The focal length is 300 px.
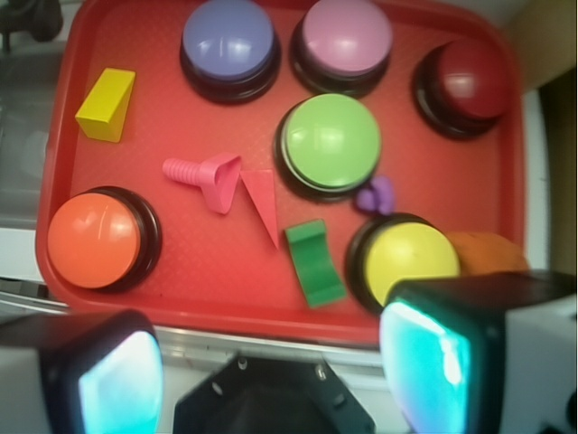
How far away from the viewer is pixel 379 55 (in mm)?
230

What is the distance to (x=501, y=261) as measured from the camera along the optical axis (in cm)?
21.2

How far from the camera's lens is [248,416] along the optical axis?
20.2 cm

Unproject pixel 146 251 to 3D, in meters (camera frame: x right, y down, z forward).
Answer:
(-0.098, 0.023, 0.226)

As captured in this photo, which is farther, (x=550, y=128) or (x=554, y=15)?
(x=550, y=128)

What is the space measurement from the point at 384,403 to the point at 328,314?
0.09 m

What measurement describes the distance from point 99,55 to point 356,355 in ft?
1.12

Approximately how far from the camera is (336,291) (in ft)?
0.72

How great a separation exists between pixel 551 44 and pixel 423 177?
0.16 metres

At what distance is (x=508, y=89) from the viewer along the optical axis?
0.797 feet

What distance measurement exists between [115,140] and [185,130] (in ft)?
0.20

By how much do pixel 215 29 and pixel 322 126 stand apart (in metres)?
0.12

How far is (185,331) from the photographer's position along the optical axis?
0.773 ft

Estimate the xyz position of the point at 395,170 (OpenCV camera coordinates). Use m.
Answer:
(0.105, -0.044, 0.256)

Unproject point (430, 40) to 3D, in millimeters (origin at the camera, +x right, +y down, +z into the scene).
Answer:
(148, -172, 268)

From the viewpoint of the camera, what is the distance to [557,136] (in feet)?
0.87

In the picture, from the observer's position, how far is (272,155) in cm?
25.2

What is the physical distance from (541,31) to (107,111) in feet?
1.23

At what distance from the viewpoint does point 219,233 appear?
246 millimetres
